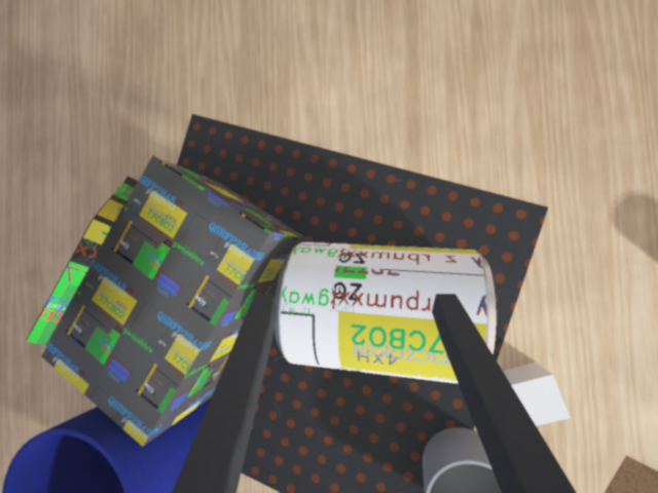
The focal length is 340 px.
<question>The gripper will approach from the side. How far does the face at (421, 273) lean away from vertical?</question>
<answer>About 52°</answer>
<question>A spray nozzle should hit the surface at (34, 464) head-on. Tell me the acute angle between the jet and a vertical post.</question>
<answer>About 90°</answer>
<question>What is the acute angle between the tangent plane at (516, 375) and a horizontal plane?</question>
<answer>About 90°</answer>
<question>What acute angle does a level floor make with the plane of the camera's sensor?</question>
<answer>About 12°</answer>
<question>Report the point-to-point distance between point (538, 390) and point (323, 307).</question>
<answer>About 14 cm</answer>
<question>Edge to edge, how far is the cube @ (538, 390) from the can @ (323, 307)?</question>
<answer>About 2 cm</answer>
